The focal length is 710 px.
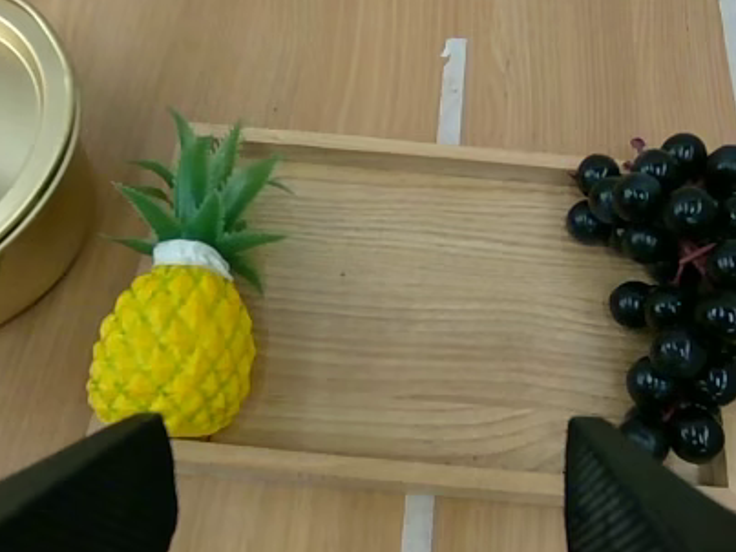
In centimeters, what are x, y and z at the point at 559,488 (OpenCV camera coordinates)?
(7.4, 8.3, 27.1)

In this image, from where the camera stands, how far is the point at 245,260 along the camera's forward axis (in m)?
0.315

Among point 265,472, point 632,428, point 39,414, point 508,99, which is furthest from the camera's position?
point 508,99

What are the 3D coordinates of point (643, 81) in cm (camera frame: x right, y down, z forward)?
(15.4, -10.9, 38.0)

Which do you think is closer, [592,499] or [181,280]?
[592,499]

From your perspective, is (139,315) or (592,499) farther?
(139,315)

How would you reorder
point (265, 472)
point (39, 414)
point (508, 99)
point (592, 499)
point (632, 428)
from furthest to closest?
point (508, 99), point (39, 414), point (265, 472), point (632, 428), point (592, 499)

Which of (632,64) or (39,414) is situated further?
(632,64)

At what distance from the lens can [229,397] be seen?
10.85 inches

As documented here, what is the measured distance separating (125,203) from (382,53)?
0.524ft

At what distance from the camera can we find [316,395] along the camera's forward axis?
311 mm

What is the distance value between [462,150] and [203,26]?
18.1 centimetres

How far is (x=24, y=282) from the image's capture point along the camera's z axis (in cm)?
32.3

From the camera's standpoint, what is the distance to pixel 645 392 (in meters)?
0.268

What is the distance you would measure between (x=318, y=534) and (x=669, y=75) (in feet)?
0.986

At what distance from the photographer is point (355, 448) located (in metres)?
0.300

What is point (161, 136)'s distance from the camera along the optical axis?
1.267 ft

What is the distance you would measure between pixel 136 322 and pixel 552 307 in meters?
0.175

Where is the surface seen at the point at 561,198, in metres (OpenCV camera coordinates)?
(0.096, -0.038, 0.342)

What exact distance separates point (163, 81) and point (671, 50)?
287 mm

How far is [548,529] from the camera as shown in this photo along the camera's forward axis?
287 mm

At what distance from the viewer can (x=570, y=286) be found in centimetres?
32.3

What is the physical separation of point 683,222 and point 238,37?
0.271 meters
